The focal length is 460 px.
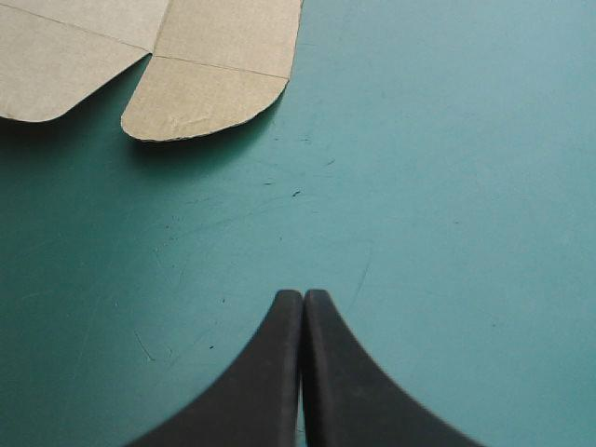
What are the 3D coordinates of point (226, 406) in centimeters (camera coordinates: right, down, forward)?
(-1.0, 3.0, 6.9)

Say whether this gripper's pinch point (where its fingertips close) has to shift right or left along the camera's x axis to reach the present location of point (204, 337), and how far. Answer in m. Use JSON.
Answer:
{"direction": "left", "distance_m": 0.050}

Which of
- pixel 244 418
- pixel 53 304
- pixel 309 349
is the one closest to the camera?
pixel 244 418

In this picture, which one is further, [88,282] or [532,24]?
[532,24]

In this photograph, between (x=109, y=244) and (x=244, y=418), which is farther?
(x=109, y=244)

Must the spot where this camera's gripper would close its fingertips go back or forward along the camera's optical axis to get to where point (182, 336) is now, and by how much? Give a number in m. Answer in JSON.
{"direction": "forward", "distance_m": 0.121}

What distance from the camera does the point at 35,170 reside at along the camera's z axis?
0.278 metres

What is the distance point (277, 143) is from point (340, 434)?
0.250 meters

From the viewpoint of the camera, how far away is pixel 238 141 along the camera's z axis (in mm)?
299

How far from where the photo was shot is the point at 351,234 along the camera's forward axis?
277 millimetres

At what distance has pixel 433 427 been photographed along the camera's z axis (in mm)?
64

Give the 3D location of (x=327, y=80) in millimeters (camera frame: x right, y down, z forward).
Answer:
(22, -86, 328)

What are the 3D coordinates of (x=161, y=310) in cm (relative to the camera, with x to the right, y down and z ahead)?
(-7.3, 5.8, 24.8)

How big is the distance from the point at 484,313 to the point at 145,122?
23.1cm

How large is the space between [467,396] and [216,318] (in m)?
0.137

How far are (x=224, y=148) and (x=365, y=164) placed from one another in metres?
0.092

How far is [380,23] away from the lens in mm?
357

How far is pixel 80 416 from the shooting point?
22.3 centimetres

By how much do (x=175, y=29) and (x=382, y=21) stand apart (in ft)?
0.513

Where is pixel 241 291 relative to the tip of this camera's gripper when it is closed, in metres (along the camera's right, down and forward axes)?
(-0.032, 0.018, 0.134)

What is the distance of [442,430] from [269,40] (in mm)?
315

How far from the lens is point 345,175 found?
0.295m

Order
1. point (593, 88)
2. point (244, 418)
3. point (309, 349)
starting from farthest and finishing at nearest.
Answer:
point (593, 88)
point (309, 349)
point (244, 418)

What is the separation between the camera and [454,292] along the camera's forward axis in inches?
10.44

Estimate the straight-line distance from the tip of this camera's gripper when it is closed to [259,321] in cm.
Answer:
13.3

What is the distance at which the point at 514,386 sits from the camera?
0.804 ft

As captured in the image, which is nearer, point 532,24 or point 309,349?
point 309,349
